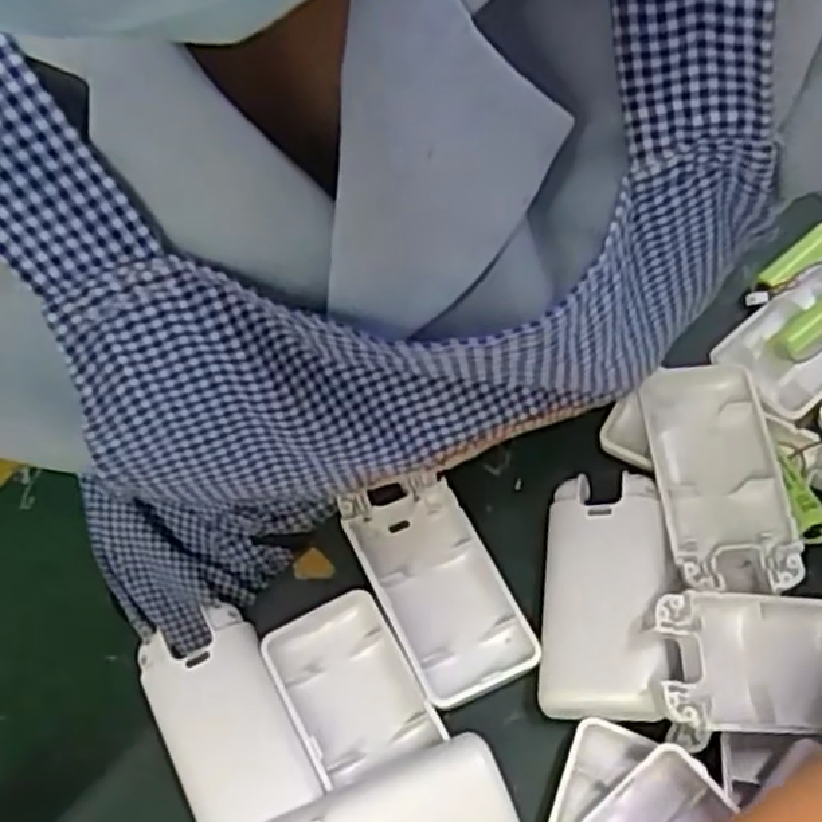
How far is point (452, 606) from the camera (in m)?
0.357
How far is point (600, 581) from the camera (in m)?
0.343
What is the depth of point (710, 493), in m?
0.358
